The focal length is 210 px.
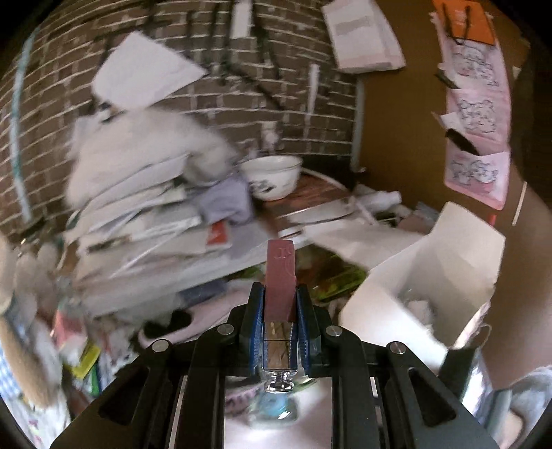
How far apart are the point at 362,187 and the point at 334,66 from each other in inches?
18.37

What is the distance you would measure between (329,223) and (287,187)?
0.100 meters

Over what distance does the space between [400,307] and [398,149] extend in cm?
55.6

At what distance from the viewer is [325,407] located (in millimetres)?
199

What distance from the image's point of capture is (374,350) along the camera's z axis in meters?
0.068

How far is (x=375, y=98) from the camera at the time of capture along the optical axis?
54.5 centimetres

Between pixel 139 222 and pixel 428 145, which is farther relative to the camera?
pixel 428 145

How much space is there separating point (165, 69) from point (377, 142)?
68.2 centimetres

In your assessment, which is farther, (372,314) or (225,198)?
(225,198)

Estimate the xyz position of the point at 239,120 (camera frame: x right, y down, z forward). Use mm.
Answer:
(-104, -331, 541)

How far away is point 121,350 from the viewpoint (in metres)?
0.235

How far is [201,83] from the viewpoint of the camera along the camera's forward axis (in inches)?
17.41

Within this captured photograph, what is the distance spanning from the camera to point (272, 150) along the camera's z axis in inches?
24.23

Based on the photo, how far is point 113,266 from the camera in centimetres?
25.9

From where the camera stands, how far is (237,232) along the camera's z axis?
0.377 m

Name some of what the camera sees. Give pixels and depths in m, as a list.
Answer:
- dusty-pink rectangular lipstick tube (280,276): 0.119 m
- open pink cartoon-printed cardboard box (428,273): 0.288 m

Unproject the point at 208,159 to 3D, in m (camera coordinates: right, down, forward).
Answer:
(-0.138, -0.155, 0.398)

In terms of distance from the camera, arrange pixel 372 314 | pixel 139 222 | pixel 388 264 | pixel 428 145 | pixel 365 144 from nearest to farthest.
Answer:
pixel 372 314
pixel 388 264
pixel 139 222
pixel 428 145
pixel 365 144
